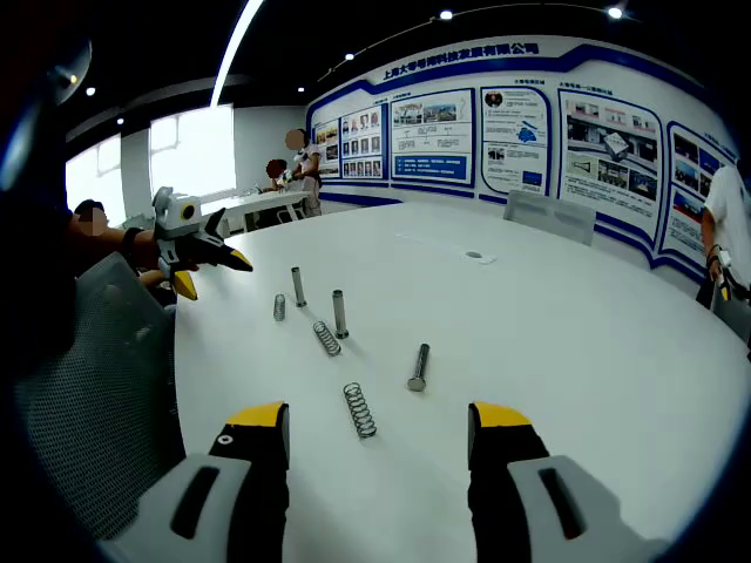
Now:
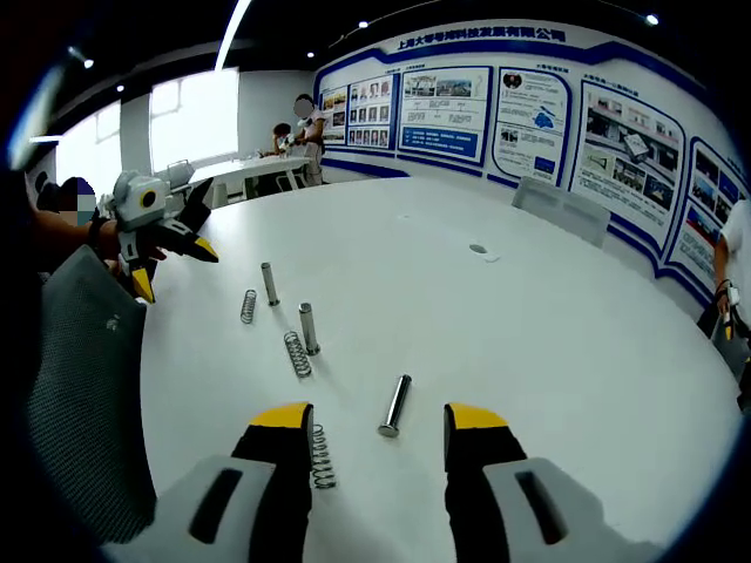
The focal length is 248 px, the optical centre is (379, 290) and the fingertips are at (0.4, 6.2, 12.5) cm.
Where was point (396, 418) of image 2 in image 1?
[422, 373]
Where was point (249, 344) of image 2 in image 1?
[281, 336]
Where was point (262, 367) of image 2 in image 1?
[293, 354]
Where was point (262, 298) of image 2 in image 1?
[290, 300]
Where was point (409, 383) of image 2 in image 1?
[428, 350]
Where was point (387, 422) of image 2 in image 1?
[415, 377]
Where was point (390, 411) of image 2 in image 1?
[416, 369]
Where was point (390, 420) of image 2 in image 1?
[417, 375]
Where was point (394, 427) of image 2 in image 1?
[422, 379]
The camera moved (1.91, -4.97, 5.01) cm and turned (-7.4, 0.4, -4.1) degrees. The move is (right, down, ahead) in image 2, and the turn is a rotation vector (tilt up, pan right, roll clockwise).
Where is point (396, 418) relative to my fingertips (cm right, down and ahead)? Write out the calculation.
Match in image 1: (422, 373)
Lens distortion: too large to triangulate
Depth by eye ≈ 17.8 cm
Right of the camera ≈ 1.3 cm
Down from the camera ≈ 10.1 cm
From the fingertips = (right, down, depth) − fingertips = (1.3, 10.1, 17.8) − (0.4, 6.2, 12.5) = (0.9, 3.9, 5.3) cm
Between the fingers? no
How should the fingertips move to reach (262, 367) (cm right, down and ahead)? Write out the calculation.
Match in image 1: (293, 354)
Lens distortion: too large to triangulate
Depth by eye ≈ 21.8 cm
Right of the camera ≈ -11.7 cm
Down from the camera ≈ 7.7 cm
From the fingertips = (right, down, depth) − fingertips = (-11.7, 7.7, 21.8) − (0.4, 6.2, 12.5) = (-12.1, 1.5, 9.3) cm
Between the fingers? no
